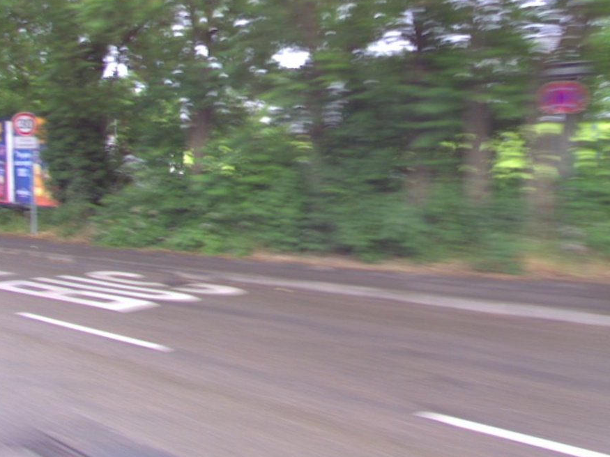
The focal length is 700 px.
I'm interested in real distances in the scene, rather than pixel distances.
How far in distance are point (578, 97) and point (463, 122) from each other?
1653mm

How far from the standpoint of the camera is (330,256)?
37.7ft

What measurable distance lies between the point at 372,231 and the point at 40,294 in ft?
16.6

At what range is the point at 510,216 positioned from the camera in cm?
966

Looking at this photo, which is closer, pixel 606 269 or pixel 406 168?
pixel 606 269

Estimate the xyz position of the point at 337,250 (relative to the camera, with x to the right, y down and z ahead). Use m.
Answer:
(0.55, 0.34, 11.54)

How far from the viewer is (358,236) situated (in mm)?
10674

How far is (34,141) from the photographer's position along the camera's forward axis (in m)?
18.3

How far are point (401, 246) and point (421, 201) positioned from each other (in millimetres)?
752

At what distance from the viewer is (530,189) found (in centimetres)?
931

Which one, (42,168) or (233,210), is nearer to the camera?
(233,210)

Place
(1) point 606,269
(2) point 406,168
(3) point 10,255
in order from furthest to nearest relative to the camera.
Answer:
(3) point 10,255 → (2) point 406,168 → (1) point 606,269

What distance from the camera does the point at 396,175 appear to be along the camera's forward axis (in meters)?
11.0

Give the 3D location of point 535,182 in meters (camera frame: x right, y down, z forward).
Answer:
(3.23, -0.63, 9.66)

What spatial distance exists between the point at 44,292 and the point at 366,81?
5.84 meters

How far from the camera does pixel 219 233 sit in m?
13.8

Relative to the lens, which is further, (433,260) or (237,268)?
(237,268)

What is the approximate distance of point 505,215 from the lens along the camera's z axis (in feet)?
31.5

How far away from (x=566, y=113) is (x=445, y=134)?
1704 millimetres

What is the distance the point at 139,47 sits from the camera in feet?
60.7

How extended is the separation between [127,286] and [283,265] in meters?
2.48

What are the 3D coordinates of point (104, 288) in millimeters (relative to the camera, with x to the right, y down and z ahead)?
(-3075, 884, 10831)

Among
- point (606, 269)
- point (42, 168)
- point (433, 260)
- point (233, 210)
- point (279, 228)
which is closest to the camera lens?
point (606, 269)
